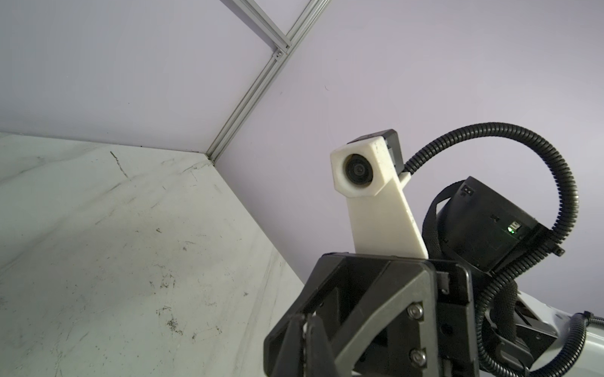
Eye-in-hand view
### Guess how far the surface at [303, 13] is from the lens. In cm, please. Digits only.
68.3

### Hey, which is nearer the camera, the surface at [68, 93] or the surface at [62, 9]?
surface at [62, 9]

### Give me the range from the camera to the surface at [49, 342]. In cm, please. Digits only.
28.2

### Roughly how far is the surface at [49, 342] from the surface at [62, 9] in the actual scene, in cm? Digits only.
41.2

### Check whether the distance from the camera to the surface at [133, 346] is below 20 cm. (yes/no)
no

